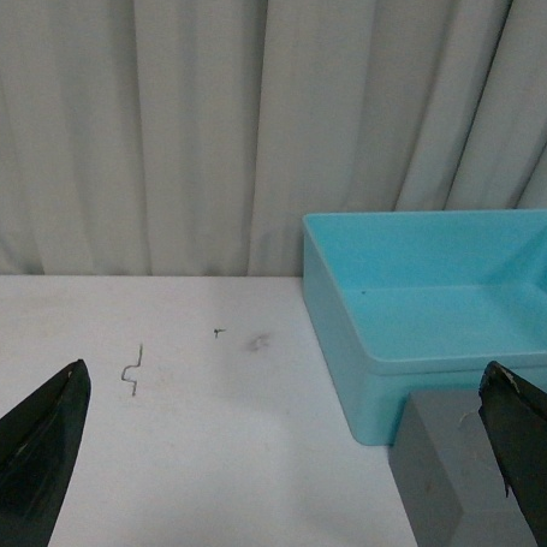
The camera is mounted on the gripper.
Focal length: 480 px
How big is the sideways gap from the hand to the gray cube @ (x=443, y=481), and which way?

11.9 centimetres to the right

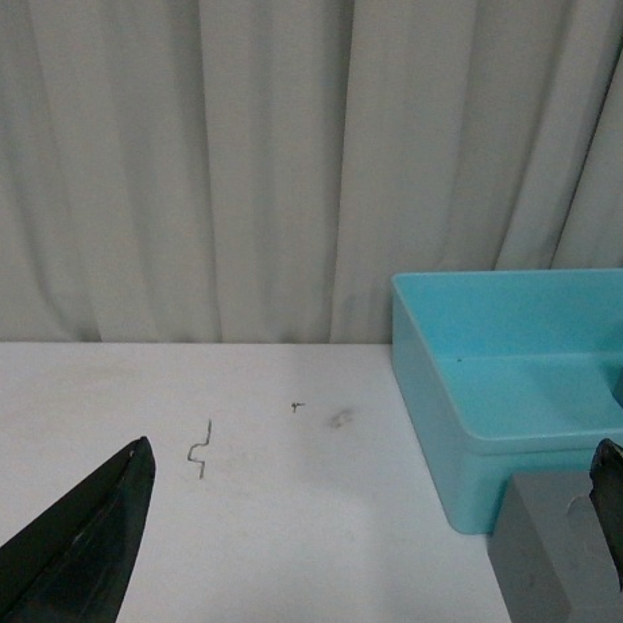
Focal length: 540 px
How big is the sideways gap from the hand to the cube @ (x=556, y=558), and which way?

12.1 centimetres to the right

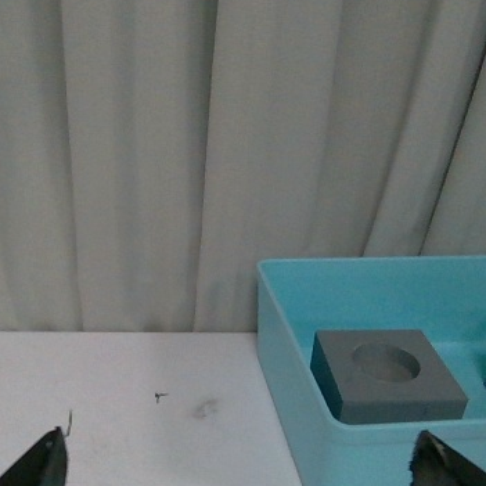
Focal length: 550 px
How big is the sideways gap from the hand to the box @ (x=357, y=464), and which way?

10.6 centimetres to the right

